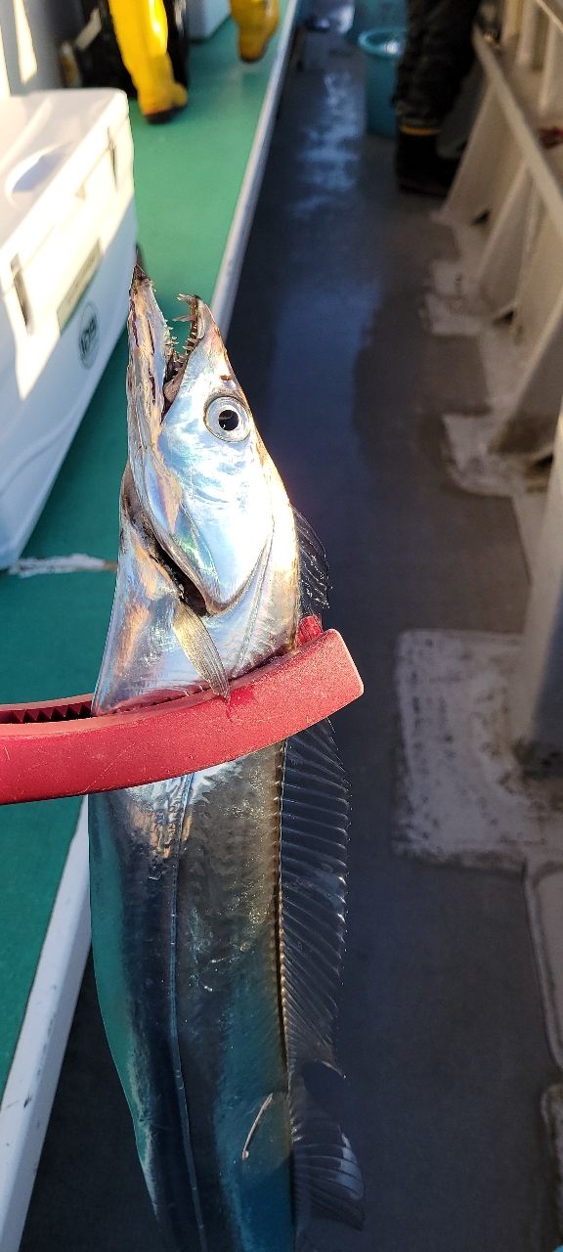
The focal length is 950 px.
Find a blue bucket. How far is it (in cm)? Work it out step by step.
Pixel: (382, 75)
Edge pixels: (379, 134), (382, 26)
Apparent size = sqrt((382 - 379)^2 + (134 - 26)^2) = 108 px
Physical size ≈ 27.0 cm
Distance from the camera = focal length * physical size / apparent size = 950 * 27.0 / 108 = 237.5 cm
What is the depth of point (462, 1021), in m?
0.831
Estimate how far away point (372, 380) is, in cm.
161.2
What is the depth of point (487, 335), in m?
1.717
